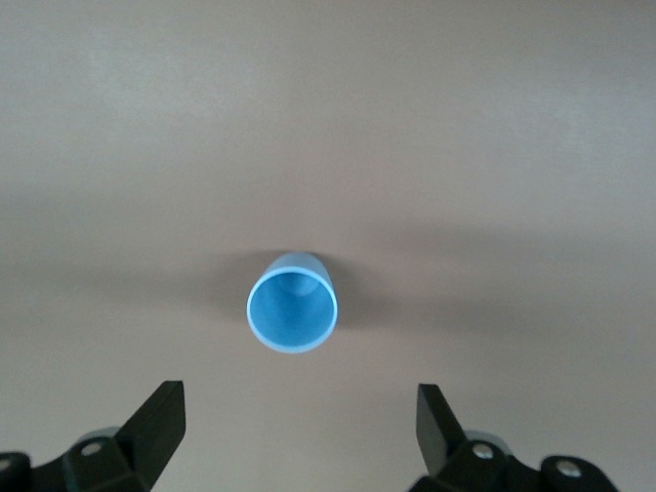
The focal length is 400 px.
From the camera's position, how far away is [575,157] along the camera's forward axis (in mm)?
409

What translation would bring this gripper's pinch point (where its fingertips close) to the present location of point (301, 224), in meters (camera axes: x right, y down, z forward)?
(-0.020, -0.084, 0.263)

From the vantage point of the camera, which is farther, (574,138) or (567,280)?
(567,280)

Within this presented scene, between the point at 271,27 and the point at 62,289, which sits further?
the point at 62,289

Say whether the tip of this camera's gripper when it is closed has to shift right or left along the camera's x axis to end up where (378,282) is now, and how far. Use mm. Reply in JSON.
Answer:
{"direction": "right", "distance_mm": 64}

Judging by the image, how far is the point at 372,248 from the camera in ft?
1.42

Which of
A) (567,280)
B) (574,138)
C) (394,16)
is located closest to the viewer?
(394,16)

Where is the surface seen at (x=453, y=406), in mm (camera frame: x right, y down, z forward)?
(150, 194, 481)

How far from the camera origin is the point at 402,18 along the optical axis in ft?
1.24

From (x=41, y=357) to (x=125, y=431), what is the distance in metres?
0.46

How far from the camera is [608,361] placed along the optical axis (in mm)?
465

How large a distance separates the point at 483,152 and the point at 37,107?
0.46 meters

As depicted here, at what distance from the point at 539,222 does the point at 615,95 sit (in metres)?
0.14

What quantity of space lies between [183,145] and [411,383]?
371 mm

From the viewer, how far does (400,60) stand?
1.268 ft

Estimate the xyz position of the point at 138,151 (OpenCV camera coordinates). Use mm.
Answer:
(-198, -100, 407)

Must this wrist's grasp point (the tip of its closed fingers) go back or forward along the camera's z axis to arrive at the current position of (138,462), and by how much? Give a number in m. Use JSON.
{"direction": "back", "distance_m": 0.049}

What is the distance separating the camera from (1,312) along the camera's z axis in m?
0.45

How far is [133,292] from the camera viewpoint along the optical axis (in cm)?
44.5

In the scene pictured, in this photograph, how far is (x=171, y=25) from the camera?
378 millimetres

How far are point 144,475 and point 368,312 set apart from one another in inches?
13.74

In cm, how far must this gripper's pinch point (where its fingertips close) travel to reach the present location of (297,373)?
32.1

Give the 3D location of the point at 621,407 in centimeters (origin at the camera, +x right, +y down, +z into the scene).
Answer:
(35.6, 19.5, 48.0)

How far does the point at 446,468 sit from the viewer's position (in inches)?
3.87

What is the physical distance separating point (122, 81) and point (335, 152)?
0.22 meters

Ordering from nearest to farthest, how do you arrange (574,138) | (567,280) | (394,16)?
(394,16)
(574,138)
(567,280)

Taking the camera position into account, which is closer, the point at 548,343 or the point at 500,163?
the point at 500,163
